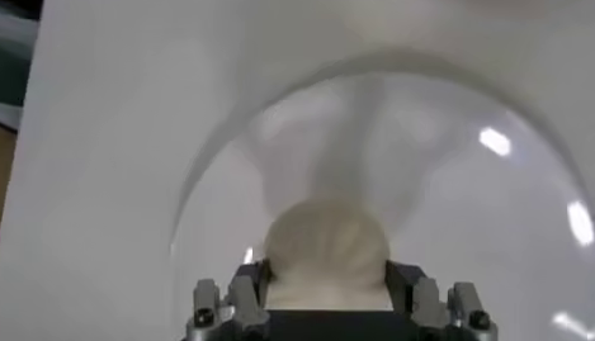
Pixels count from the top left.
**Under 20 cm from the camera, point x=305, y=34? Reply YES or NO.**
NO

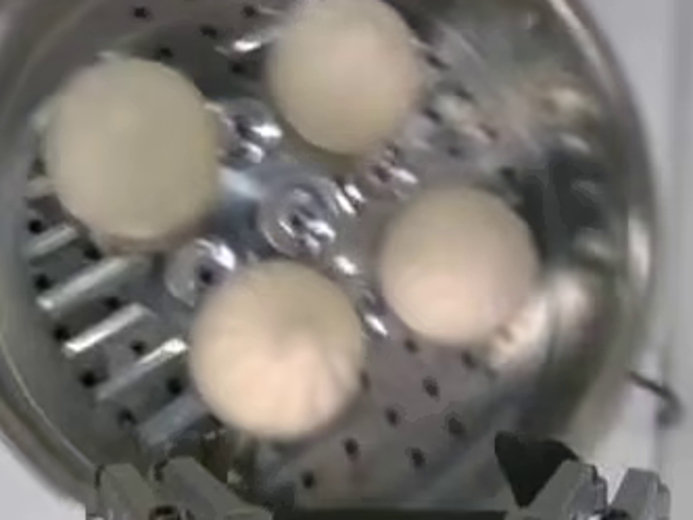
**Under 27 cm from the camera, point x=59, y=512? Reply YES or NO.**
NO

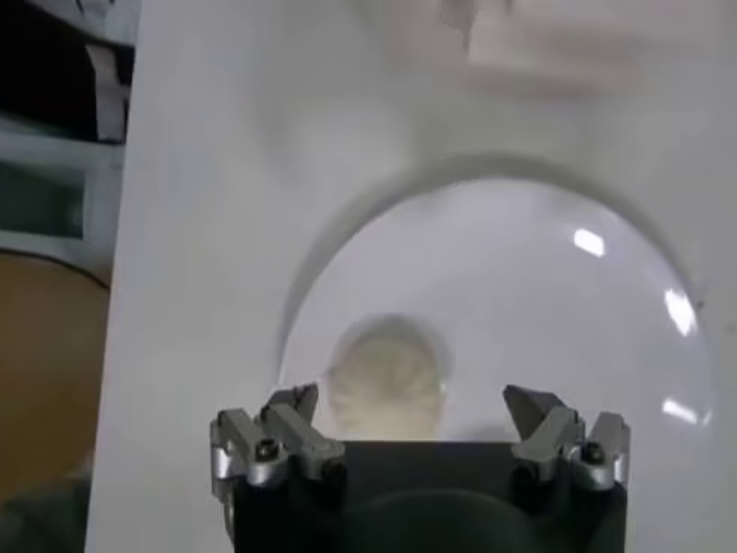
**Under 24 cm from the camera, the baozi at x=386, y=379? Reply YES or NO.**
NO

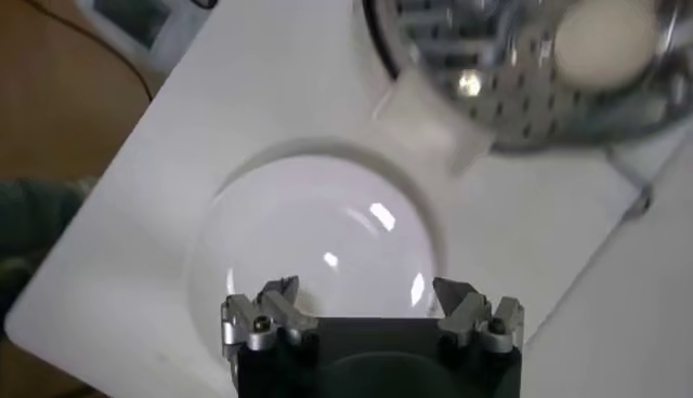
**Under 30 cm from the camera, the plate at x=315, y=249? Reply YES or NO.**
NO

